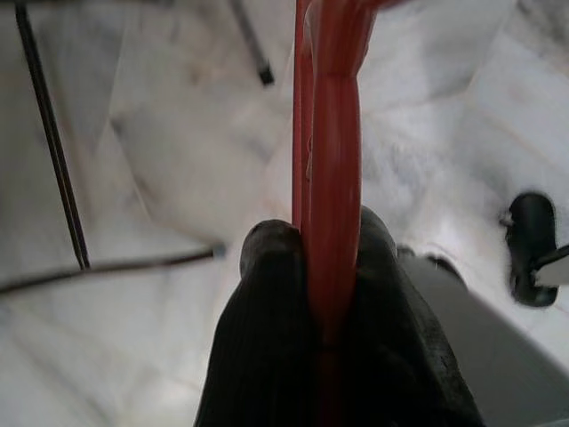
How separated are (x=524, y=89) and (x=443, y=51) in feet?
0.49

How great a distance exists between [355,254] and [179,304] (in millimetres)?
714

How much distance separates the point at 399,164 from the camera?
64.1 cm

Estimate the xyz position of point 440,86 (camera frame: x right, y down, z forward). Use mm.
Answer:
(261, -212, 625)

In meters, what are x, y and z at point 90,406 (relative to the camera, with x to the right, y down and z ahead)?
(-0.430, 0.426, 0.785)

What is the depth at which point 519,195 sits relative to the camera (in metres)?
0.62

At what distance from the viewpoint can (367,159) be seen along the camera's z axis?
64.6 centimetres

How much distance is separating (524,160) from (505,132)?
5.9 centimetres

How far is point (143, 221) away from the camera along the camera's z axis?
2.332ft

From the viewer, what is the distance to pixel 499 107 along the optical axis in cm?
61.8

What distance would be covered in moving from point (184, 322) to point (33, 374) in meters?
0.41

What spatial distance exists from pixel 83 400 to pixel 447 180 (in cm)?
87.5

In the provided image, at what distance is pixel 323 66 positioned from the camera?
0.197 ft

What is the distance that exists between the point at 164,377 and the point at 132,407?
10.9 cm

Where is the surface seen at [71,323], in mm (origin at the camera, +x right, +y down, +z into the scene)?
(-470, 245, 784)

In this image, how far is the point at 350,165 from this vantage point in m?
0.06

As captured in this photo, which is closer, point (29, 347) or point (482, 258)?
point (482, 258)

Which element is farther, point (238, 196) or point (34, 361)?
point (34, 361)

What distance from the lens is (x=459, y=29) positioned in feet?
2.02

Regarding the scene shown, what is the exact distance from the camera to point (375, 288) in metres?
0.06
